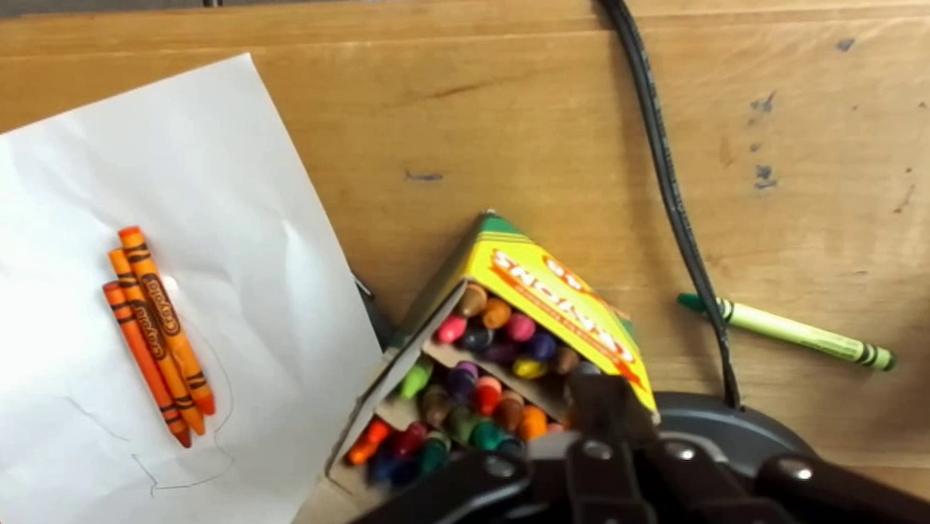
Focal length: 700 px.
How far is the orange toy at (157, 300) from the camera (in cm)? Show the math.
Real size ≈ 8.8 cm
Opposite edges: (126, 228), (208, 414)
Size in pixels = √((208 − 126)² + (414 − 228)²) = 203 px
Depth = focal length × real size ÷ size in pixels = 700 × 8.8 ÷ 203 = 30.3 cm
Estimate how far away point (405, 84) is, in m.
0.264
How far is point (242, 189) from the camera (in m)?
0.262
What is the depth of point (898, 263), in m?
0.272
